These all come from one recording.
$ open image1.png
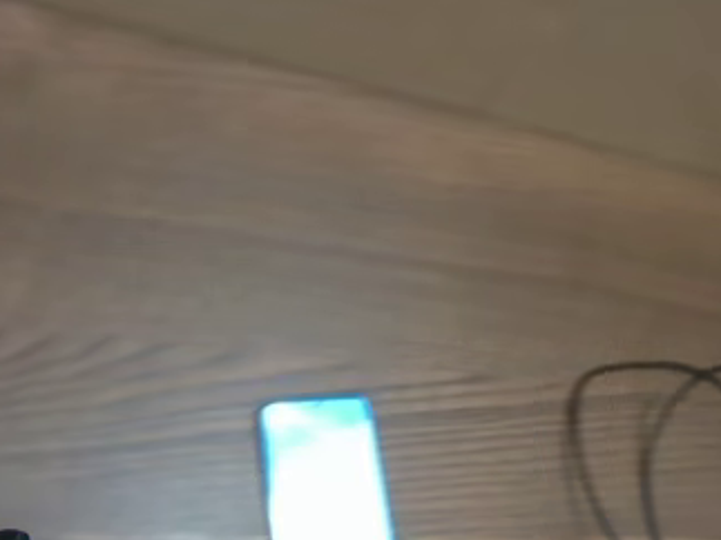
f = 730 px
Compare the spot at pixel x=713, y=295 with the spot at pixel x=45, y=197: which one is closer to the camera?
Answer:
the spot at pixel x=45, y=197
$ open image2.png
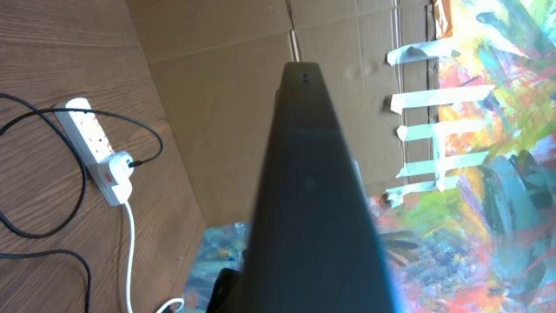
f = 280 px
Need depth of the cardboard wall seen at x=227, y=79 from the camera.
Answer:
34.0 inches
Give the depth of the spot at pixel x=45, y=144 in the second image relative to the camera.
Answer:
16.7 inches
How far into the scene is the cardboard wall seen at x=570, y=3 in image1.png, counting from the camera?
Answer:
22.3 inches
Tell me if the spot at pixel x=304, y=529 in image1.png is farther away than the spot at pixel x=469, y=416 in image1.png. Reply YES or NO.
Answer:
NO
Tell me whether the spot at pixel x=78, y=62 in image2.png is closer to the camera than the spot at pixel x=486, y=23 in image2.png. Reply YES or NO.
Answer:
YES
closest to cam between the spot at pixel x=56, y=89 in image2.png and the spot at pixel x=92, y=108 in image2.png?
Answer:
the spot at pixel x=56, y=89 in image2.png
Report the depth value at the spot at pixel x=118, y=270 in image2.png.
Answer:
20.7 inches
